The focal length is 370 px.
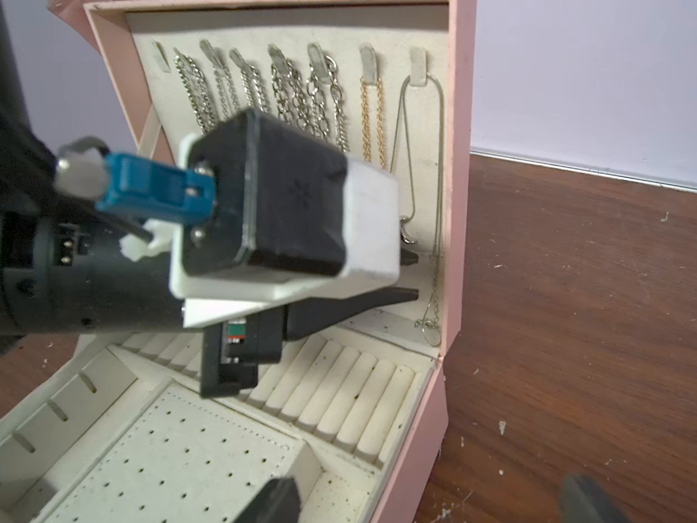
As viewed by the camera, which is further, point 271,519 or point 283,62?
point 283,62

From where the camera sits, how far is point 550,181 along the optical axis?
461mm

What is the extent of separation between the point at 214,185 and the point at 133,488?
22.1 centimetres

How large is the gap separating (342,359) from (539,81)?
41.9 centimetres

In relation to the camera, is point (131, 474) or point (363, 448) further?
point (131, 474)

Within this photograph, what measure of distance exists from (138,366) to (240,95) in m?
0.203

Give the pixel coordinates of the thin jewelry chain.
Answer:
(438, 181)

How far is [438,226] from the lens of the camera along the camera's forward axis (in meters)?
0.200

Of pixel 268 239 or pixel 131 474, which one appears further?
pixel 131 474

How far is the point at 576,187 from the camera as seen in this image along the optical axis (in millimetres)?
441

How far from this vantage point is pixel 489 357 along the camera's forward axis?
30.3 cm

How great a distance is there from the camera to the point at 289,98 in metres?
0.220

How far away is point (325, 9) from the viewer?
0.181m

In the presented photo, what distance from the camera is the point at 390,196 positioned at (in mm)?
111

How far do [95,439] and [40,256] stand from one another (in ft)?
0.679

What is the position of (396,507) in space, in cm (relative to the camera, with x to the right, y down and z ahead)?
(2.6, 12.2, 19.4)

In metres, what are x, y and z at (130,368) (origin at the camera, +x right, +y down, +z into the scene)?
(-0.164, 0.078, 0.321)

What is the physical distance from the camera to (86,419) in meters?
0.310
